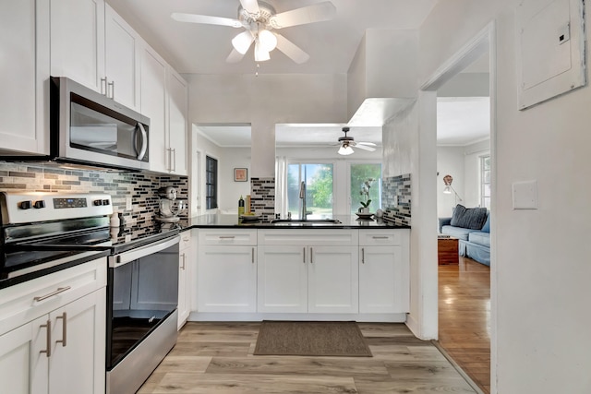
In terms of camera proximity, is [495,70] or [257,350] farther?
[257,350]

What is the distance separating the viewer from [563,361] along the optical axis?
0.99 meters

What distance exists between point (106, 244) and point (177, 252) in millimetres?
740

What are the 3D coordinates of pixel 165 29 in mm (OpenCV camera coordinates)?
(-1031, -1328, 2252)

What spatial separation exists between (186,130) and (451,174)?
21.3 ft

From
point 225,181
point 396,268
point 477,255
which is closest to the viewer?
point 396,268

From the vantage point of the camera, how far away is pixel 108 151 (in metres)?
1.70

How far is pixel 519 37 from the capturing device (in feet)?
3.88

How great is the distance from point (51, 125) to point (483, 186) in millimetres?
7645

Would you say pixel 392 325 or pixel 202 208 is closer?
pixel 392 325

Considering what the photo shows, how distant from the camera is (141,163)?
2068 mm

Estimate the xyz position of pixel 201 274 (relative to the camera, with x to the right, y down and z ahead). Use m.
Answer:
(-0.84, 0.70, 2.54)

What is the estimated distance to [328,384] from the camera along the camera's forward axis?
5.71 ft

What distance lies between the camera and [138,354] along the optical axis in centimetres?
166

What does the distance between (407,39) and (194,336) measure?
296 cm

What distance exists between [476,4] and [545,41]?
661mm

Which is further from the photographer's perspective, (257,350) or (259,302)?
(259,302)

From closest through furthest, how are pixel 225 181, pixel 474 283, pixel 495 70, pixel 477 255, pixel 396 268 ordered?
pixel 495 70
pixel 396 268
pixel 474 283
pixel 477 255
pixel 225 181

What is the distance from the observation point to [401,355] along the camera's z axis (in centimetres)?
204

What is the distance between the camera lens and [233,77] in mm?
3057

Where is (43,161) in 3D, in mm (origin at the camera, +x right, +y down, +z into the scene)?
(-1327, -185, 1494)

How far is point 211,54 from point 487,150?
239 inches

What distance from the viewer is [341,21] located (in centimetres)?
213
